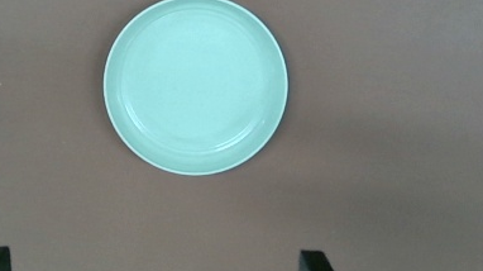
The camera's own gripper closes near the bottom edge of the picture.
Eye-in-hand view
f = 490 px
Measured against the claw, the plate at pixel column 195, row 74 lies right.
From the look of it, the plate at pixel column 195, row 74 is 54.6 cm from the camera.
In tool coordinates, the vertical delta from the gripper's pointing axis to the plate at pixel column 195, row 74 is 2.5 cm up.
